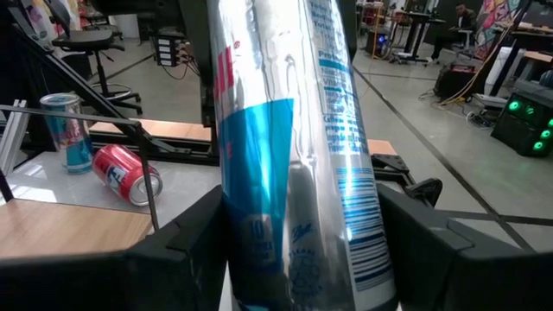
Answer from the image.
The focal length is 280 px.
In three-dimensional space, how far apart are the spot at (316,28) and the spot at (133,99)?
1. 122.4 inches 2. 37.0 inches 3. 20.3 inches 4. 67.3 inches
1.
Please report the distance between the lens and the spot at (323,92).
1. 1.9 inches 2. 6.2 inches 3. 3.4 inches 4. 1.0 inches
3.
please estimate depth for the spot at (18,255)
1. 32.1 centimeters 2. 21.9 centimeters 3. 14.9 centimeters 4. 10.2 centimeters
1.
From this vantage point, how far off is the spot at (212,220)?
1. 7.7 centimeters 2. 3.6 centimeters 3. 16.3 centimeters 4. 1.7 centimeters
1.
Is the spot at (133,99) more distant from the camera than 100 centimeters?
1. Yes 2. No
1.
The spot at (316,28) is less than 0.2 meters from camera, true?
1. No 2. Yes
2.
